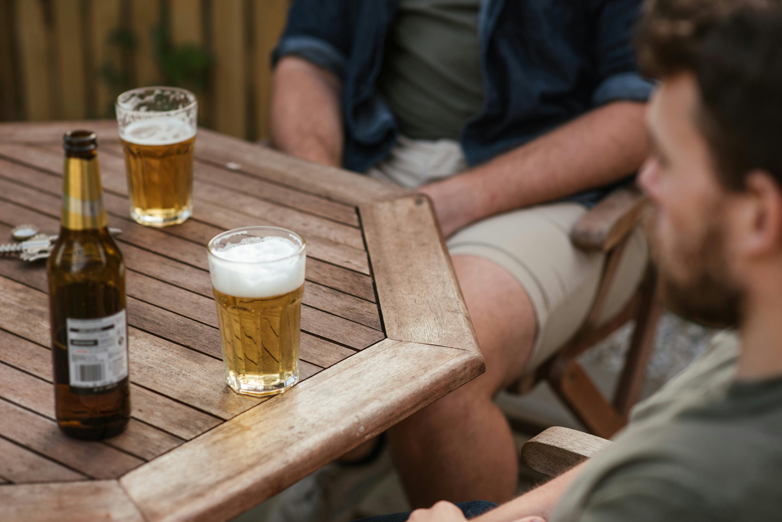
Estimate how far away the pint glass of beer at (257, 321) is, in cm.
185.8
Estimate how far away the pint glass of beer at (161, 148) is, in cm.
216.0
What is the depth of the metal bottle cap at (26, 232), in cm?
212.5
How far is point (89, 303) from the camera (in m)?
1.767
